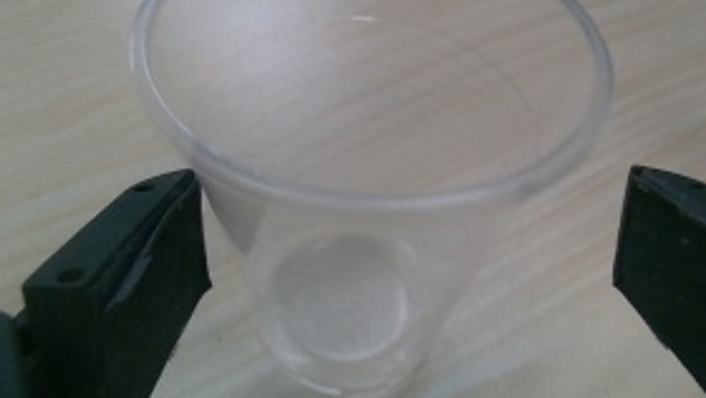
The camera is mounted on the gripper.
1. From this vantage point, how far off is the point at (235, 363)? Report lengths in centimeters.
15
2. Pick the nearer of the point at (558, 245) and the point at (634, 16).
point at (558, 245)
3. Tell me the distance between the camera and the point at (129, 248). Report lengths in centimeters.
7
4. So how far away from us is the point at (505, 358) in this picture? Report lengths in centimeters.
15
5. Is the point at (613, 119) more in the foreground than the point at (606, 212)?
No.
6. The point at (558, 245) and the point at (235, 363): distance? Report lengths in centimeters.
10
